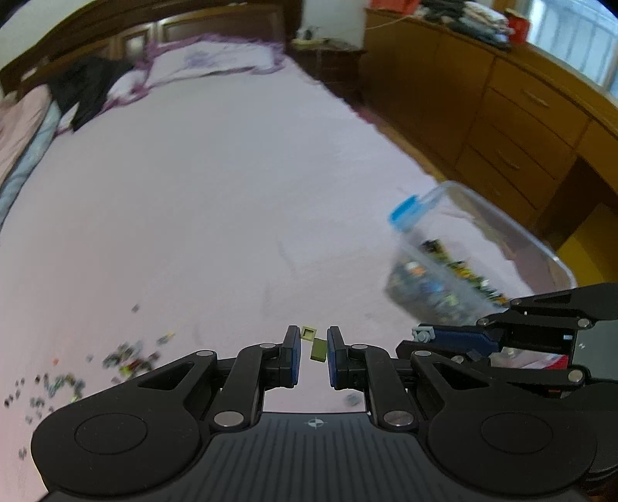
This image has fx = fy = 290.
How far back from the lens is the spot at pixel (481, 277)? Answer in a sentence.
Answer:
The spot at pixel (481, 277) has a depth from the camera of 44.0 centimetres.
How far is the spot at pixel (375, 30) beyond the spot at pixel (328, 300) as seen from the camera? Answer in a sentence.
Answer:
Along the optical axis, the spot at pixel (375, 30) is offset behind the spot at pixel (328, 300) by 100.3 centimetres.
depth from camera for the spot at pixel (442, 244)
Answer in a sentence.
Answer:
The picture puts the spot at pixel (442, 244) at a depth of 47.8 centimetres.
which is deeper the spot at pixel (281, 282) or the spot at pixel (225, 58)
Answer in a sentence.
Answer:
Between the spot at pixel (281, 282) and the spot at pixel (225, 58), the object deeper in the scene is the spot at pixel (225, 58).
How far back from the lens is the spot at pixel (156, 249)? Answer in a sentence.
Answer:
By my estimate, the spot at pixel (156, 249) is 44.5 centimetres from the camera.
Tell me the distance between the spot at pixel (375, 30) and the spot at pixel (281, 282). Answer in a sentence.
Answer:
The straight-line distance between the spot at pixel (375, 30) and the spot at pixel (281, 282) is 190.4 centimetres.
